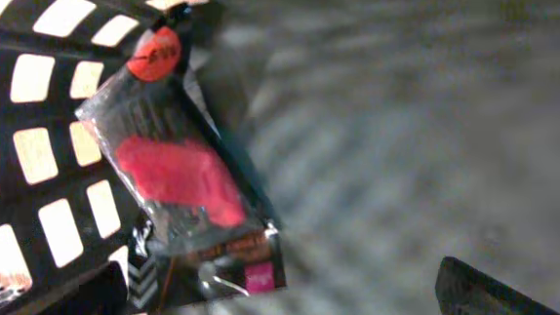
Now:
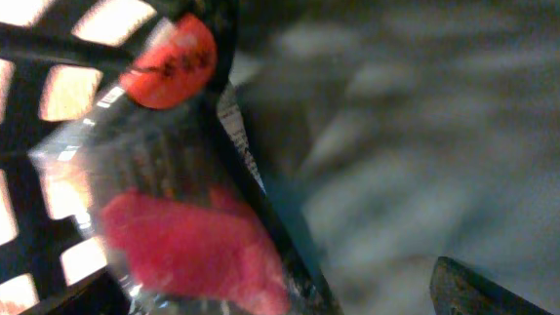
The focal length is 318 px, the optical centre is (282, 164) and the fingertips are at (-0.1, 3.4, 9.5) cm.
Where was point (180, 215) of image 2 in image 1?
[166, 151]
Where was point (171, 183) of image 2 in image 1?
[158, 131]
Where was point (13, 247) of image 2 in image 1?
[56, 180]
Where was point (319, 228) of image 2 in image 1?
[259, 162]
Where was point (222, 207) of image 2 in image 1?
[193, 146]
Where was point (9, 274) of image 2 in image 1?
[54, 198]
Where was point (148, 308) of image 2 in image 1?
[150, 212]
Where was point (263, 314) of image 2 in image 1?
[225, 217]
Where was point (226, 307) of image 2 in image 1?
[201, 212]
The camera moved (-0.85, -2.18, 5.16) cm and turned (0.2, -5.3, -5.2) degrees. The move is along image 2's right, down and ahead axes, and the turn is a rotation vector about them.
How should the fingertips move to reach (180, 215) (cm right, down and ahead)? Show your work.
In image 1: (166, 151)
Lens distortion: small
Corrected for the turn = (166, 151) rotated by (-0.2, 5.3, 5.2) degrees = (200, 144)
Parallax in y = 144 - 215 = -71 px
Pixels from centre = 144 - 164 = -20 px
Depth = (focal length * move down - pixels from centre * move ahead) / parallax = (318 * (-2.18) - (-20) * 5.16) / (-71) = (-693.24 - (-103.2)) / (-71) = -590.04 / (-71) = 8.3 cm
Right of the camera = (x - centre x) * depth / focal length = (180 - 282) * 8.3 / 318 = -2.7 cm
Down from the camera = (y - centre y) * depth / focal length = (215 - 164) * 8.3 / 318 = 1.3 cm
Offset = (right, down, depth) - fingertips = (-2.7, 1.3, 8.3) - (-0.1, 3.4, 9.5) = (-2.6, -2.1, -1.2) cm
Between the fingers? no
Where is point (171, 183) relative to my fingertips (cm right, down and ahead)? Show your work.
In image 1: (158, 131)
Lens distortion: small
Corrected for the turn = (158, 131) rotated by (-0.2, 5.3, 5.2) degrees = (194, 124)
Parallax in y = 124 - 183 = -59 px
Pixels from centre = 124 - 164 = -40 px
Depth = (focal length * move down - pixels from centre * move ahead) / parallax = (318 * (-2.18) - (-40) * 5.16) / (-59) = (-693.24 - (-206.4)) / (-59) = -486.84 / (-59) = 8.3 cm
Right of the camera = (x - centre x) * depth / focal length = (171 - 282) * 8.3 / 318 = -2.9 cm
Down from the camera = (y - centre y) * depth / focal length = (183 - 164) * 8.3 / 318 = 0.5 cm
Offset = (right, down, depth) - fingertips = (-2.9, 0.5, 8.3) - (-0.1, 3.4, 9.5) = (-2.8, -2.9, -1.2) cm
Between the fingers? no
